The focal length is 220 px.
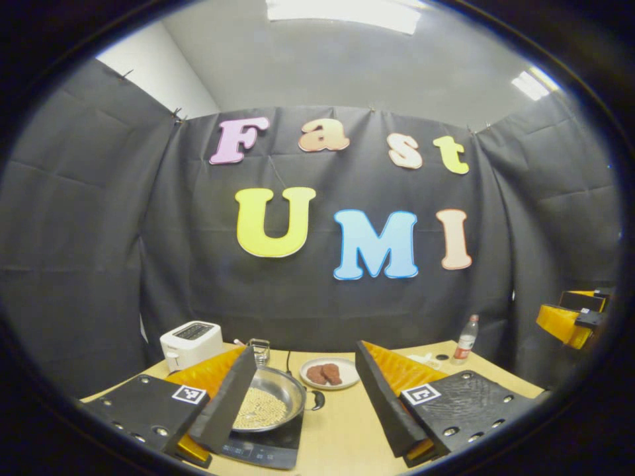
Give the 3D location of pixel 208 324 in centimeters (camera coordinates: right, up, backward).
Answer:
(-37.9, -34.8, -61.4)

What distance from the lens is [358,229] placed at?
87.4cm

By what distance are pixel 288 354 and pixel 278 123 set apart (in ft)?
4.21

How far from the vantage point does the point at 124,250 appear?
24.54 inches

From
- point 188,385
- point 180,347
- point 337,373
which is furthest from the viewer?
point 337,373

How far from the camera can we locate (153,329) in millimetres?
692

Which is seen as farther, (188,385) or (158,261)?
(158,261)

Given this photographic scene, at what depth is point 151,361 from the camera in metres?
0.61

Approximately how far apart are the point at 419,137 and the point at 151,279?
162.6 centimetres

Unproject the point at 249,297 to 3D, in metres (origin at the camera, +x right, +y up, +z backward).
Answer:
(-0.282, -0.282, -0.810)

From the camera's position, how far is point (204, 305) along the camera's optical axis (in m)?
0.79

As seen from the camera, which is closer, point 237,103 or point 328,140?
point 328,140

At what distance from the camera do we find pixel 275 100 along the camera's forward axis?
202.5 cm

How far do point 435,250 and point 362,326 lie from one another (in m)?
0.51

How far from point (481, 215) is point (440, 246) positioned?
0.36 metres

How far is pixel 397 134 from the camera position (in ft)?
3.21

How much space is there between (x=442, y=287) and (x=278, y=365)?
786 millimetres

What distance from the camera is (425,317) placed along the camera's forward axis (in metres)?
0.80

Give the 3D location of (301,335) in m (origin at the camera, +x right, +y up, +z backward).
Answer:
(-0.063, -0.463, -0.797)

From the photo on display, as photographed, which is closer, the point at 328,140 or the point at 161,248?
the point at 161,248

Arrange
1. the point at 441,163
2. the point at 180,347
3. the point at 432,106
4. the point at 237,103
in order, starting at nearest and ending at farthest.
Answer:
the point at 180,347
the point at 441,163
the point at 432,106
the point at 237,103

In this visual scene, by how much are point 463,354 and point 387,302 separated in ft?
1.37

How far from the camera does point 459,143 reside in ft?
3.20
